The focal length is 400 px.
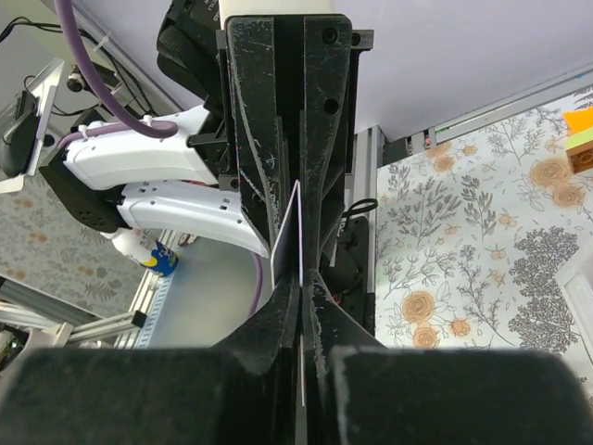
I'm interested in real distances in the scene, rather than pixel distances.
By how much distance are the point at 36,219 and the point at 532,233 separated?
2.108 meters

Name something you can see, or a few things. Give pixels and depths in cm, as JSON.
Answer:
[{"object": "pale card", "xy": [287, 236], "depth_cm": 15.4}]

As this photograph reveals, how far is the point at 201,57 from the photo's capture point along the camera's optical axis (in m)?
0.270

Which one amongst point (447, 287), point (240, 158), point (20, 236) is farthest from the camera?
point (20, 236)

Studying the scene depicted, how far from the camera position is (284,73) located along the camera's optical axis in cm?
20.1

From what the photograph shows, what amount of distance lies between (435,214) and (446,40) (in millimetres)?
265

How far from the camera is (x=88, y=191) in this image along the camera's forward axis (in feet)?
1.491

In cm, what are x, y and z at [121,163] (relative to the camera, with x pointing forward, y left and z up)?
(40.8, 17.7, 6.0)

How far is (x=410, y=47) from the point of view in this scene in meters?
0.601

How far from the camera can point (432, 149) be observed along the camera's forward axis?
601mm

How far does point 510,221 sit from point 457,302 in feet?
0.379

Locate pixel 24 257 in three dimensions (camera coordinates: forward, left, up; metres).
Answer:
(1.833, 1.240, -0.158)

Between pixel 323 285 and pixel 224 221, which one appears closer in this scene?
pixel 323 285

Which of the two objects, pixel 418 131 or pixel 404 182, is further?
pixel 418 131

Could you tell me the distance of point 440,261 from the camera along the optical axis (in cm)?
47.9

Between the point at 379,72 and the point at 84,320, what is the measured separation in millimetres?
1912

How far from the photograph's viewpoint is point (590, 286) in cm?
35.7

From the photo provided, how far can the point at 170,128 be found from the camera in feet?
1.178
